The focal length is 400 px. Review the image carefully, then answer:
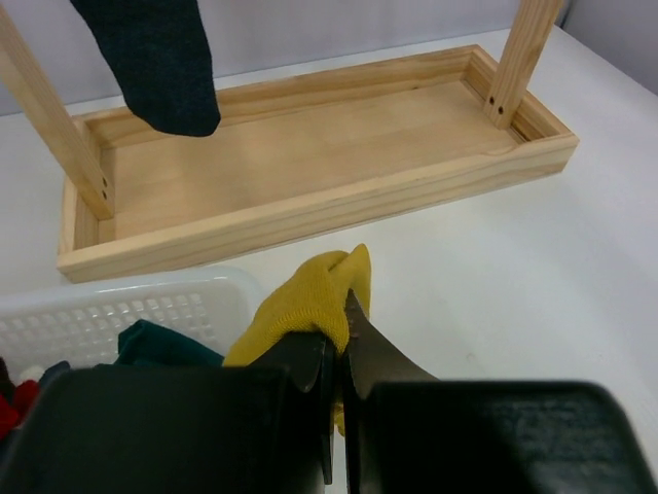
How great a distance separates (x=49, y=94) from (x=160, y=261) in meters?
0.178

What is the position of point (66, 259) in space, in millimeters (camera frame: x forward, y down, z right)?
(360, 11, -243)

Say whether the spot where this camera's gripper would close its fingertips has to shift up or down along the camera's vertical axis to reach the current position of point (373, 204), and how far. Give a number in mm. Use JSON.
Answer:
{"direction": "up", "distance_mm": 66}

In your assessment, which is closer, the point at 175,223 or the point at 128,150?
the point at 175,223

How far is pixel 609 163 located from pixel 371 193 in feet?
1.100

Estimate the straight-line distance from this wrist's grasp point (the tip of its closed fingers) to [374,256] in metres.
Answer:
0.279

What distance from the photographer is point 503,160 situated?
1.465 ft

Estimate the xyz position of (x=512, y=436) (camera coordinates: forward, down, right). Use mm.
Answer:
(31, 15, 14)

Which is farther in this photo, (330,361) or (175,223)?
(175,223)

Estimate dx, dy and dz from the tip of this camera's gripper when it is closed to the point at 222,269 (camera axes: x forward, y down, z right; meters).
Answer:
(0.142, -0.004, -0.082)

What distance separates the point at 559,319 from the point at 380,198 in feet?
0.692

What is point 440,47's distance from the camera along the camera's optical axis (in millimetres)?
706

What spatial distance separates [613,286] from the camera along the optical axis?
1.320 ft

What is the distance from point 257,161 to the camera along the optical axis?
508 millimetres

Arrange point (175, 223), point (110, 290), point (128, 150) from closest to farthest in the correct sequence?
1. point (110, 290)
2. point (175, 223)
3. point (128, 150)

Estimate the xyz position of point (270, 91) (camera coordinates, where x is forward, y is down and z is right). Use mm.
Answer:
(536, -209, -85)

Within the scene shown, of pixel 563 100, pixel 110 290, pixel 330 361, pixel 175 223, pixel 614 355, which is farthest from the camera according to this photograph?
pixel 563 100

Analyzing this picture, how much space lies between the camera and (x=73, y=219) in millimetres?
389

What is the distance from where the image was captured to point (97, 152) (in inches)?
19.60

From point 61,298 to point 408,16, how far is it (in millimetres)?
681

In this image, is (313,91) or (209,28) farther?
(209,28)

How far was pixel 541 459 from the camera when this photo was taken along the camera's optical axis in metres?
0.030

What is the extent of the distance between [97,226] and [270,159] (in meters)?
0.214

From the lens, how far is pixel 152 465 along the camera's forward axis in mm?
30

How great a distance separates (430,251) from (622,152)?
32.4 centimetres

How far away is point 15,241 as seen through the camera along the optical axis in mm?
438

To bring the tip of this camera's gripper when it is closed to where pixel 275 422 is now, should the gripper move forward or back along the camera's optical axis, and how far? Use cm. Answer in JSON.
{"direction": "back", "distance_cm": 11.0}
